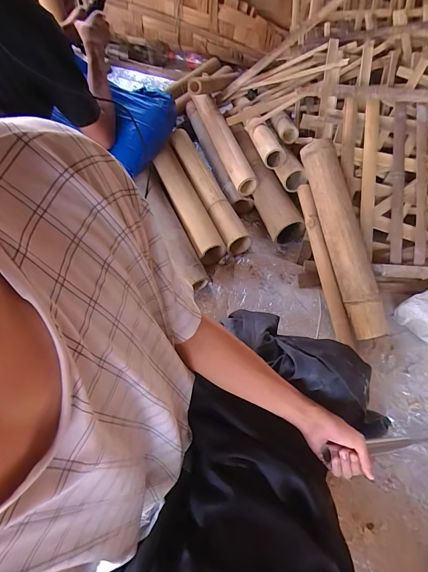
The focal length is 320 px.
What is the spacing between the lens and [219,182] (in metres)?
1.002

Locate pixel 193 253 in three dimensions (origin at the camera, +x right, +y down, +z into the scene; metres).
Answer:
(-0.054, -0.088, 0.850)

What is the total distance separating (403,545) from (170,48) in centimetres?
178.6

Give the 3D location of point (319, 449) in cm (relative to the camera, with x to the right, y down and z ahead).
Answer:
(18.8, 29.1, 56.3)

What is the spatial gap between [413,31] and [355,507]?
135.1 cm

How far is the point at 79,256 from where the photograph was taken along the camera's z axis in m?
0.236

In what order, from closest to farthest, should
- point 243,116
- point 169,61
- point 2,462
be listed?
1. point 2,462
2. point 243,116
3. point 169,61

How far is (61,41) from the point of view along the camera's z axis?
0.643 metres

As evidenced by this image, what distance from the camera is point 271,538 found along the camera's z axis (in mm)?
478

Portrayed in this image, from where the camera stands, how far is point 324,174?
839 millimetres

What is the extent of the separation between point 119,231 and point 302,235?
762 mm

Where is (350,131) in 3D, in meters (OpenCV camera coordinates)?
(0.394, -0.446, 0.897)

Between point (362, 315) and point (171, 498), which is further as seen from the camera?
point (362, 315)

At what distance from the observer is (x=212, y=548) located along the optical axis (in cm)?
47.0

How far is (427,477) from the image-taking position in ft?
2.133

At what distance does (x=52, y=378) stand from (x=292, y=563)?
18.82 inches

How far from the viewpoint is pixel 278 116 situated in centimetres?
96.3

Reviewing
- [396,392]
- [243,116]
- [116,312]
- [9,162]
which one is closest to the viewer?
[9,162]

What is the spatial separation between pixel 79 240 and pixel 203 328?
10.28 inches

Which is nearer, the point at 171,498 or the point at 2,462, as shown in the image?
the point at 2,462

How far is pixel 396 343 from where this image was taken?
793 millimetres

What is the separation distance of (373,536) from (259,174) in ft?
2.953

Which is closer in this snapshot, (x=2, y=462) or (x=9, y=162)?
(x=2, y=462)
